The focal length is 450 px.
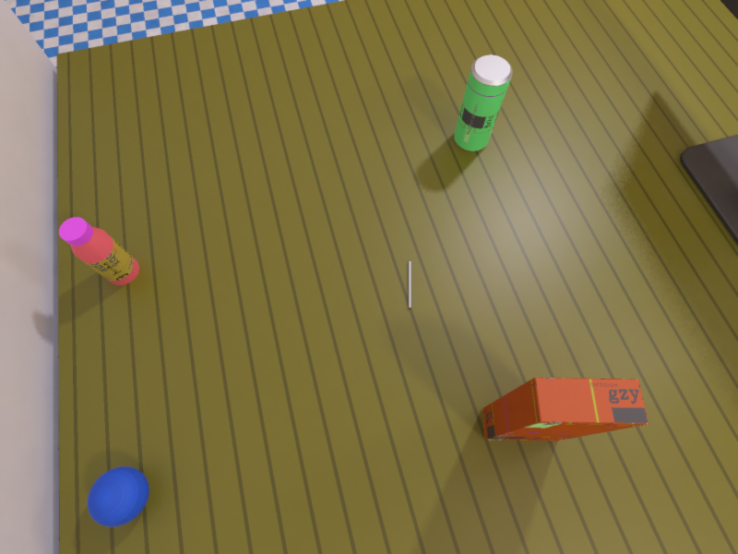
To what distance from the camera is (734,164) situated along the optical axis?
0.667 m

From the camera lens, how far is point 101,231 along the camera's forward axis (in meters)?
0.536

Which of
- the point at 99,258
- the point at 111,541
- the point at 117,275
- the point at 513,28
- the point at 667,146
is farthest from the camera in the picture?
the point at 513,28

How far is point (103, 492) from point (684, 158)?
862 millimetres

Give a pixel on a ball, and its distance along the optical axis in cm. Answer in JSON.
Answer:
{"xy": [118, 496], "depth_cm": 44.9}

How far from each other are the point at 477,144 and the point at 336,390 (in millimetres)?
409

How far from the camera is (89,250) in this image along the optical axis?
52.1cm

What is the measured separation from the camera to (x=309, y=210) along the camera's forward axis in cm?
64.6

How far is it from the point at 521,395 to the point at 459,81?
553 millimetres

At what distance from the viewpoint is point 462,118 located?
2.110 ft

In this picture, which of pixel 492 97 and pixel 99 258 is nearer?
pixel 99 258

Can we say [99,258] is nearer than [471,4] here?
Yes

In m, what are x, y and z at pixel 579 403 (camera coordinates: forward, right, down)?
(0.357, 0.167, 0.101)

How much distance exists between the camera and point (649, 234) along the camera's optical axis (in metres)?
0.631

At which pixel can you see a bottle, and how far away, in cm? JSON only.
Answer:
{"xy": [100, 251], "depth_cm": 52.9}

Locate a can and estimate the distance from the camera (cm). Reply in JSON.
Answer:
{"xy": [482, 102], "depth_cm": 59.6}

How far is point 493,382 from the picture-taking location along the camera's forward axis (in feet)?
1.799

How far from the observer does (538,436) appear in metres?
0.468

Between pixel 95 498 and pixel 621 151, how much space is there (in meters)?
0.812

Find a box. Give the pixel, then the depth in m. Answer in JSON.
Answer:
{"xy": [565, 409], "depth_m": 0.356}

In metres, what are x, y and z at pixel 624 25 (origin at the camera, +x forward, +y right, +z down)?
(0.802, 0.456, -0.447)
